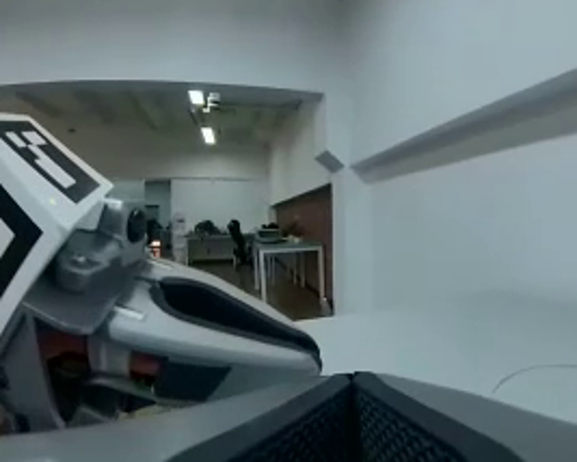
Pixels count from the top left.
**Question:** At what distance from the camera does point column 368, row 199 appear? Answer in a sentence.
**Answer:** Point column 368, row 199 sits about 9.1 feet away.

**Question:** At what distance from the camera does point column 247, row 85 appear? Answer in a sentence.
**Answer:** Point column 247, row 85 sits about 8.8 feet away.

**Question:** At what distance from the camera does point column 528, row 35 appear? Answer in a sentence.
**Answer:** Point column 528, row 35 sits about 2.7 feet away.

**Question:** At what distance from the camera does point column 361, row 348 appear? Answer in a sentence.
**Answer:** Point column 361, row 348 sits about 2.4 feet away.

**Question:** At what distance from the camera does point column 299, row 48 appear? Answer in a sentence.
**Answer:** Point column 299, row 48 sits about 8.9 feet away.

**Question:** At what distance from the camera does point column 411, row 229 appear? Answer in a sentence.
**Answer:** Point column 411, row 229 sits about 6.6 feet away.

